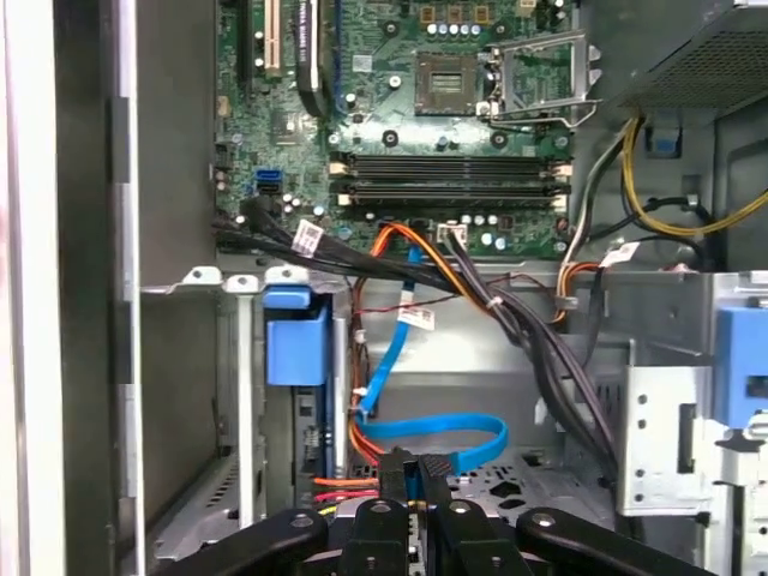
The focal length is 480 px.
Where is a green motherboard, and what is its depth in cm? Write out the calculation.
Position in the image: (403, 149)
Edge pixels: (216, 123), (567, 130)
Apparent span = √((567 − 216)² + (130 − 123)²) = 351 px
True span ≈ 24.3 cm
Distance from the camera = focal length × true span ÷ apparent span = 480 × 24.3 ÷ 351 = 33.2 cm
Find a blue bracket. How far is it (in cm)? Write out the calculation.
Position in the image: (742, 327)
Edge pixels: (740, 307), (740, 427)
Apparent span = 427 − 307 = 120 px
True span ≈ 4.6 cm
Distance from the camera = focal length × true span ÷ apparent span = 480 × 4.6 ÷ 120 = 18.4 cm
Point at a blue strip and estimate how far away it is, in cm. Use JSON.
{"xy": [465, 461], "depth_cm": 17.2}
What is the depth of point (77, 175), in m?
0.172
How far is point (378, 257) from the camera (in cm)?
27.4
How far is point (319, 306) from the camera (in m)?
0.205
